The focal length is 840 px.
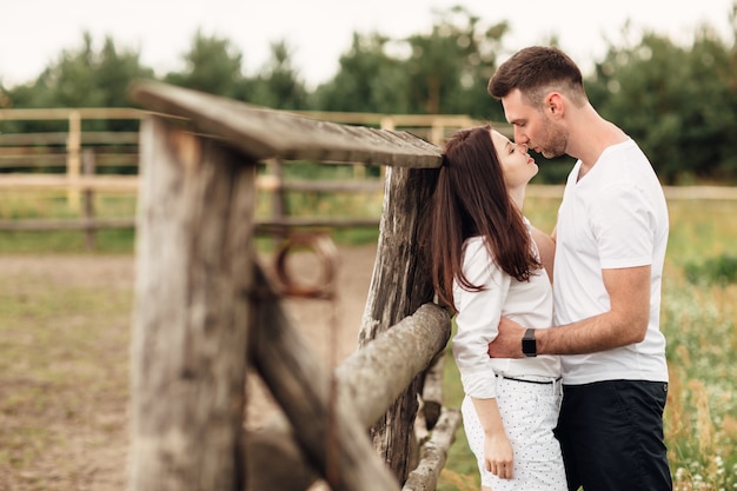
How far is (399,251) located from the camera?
8.73 ft

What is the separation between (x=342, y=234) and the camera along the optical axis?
43.7 feet

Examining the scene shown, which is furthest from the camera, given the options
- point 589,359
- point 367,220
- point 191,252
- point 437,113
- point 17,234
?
point 437,113

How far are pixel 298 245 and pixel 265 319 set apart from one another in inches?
5.0

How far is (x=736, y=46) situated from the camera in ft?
72.2

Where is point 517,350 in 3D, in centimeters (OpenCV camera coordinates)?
(42, 29, 234)

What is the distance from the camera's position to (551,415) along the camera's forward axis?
7.91 ft

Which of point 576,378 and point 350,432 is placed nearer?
point 350,432

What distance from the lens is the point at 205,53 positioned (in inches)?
859

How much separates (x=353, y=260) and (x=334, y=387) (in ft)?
33.0

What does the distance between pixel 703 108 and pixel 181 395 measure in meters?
23.2

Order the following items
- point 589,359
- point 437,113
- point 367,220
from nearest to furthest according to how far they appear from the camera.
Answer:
point 589,359
point 367,220
point 437,113

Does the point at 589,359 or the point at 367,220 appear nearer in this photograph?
the point at 589,359

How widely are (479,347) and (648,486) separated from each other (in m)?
0.61

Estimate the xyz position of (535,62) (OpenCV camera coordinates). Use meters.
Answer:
(0.51, -0.55, 2.55)

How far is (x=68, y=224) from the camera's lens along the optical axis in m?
11.8

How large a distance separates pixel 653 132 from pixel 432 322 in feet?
68.1

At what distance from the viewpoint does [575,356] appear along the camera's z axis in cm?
244

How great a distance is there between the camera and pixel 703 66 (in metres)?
22.8

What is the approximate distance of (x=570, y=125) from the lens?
8.25 ft

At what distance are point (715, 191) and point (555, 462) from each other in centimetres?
1625

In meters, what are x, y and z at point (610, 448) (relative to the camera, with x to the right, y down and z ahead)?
(0.68, 0.57, 2.36)

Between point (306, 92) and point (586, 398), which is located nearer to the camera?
point (586, 398)
